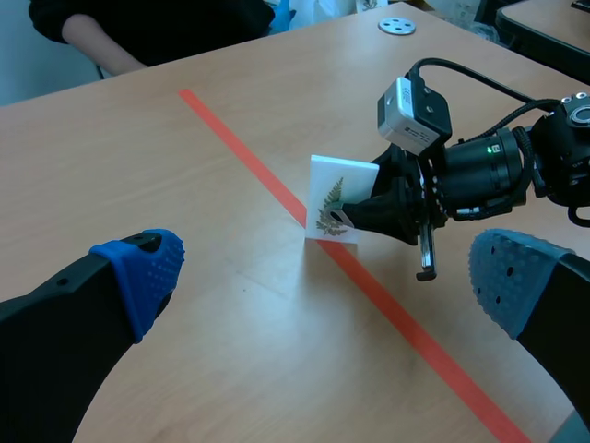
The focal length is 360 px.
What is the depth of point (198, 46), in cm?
82.4
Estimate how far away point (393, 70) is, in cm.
62.4
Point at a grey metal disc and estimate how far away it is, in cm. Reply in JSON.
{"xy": [392, 25], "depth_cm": 74.1}
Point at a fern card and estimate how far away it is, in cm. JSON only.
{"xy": [343, 180], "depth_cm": 31.7}
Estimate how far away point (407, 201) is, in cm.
27.8
